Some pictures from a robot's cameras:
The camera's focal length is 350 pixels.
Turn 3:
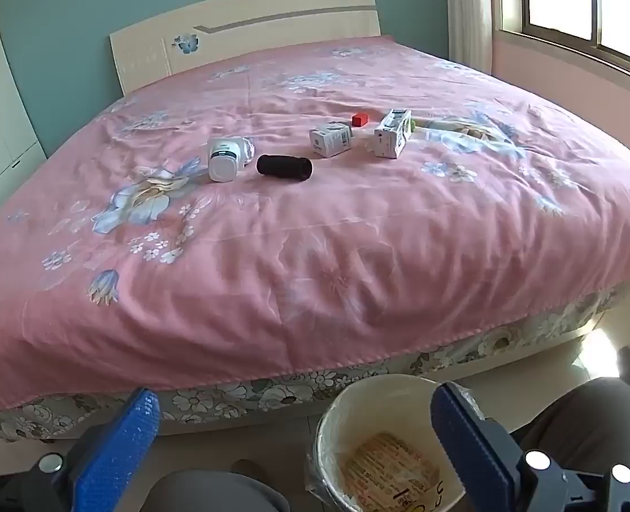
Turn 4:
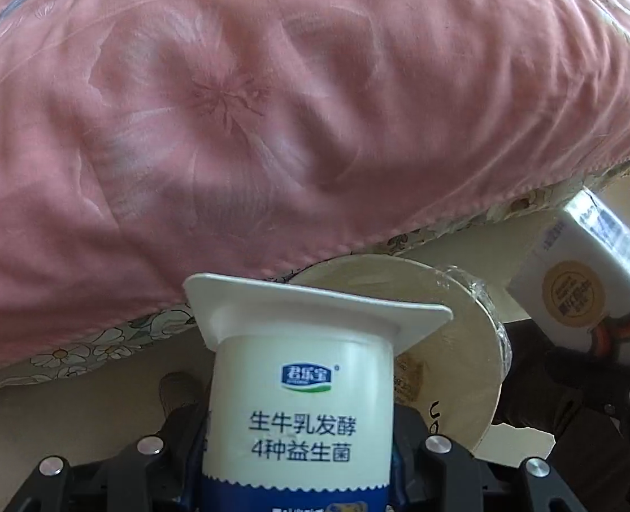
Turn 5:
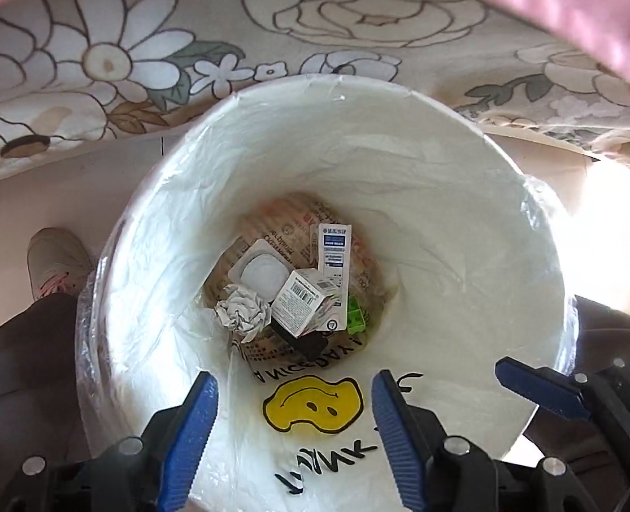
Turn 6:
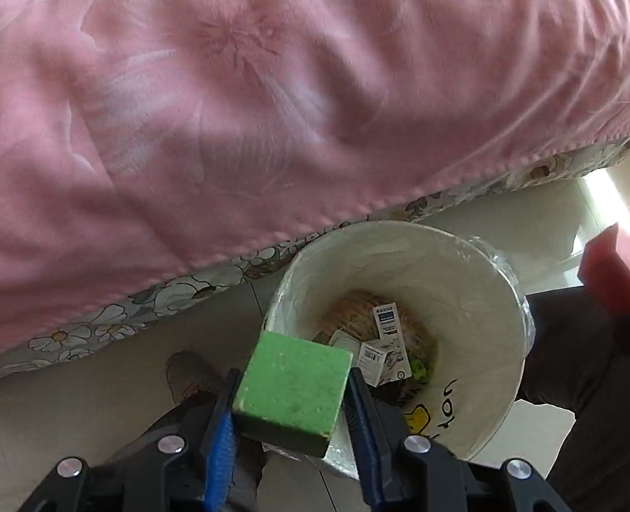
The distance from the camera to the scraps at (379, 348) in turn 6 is 498 mm.
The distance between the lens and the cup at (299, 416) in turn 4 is 61 mm.
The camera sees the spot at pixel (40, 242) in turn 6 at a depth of 124 mm.
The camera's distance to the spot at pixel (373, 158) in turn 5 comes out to 217 mm.
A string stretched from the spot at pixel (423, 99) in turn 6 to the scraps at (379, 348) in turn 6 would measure 410 mm.
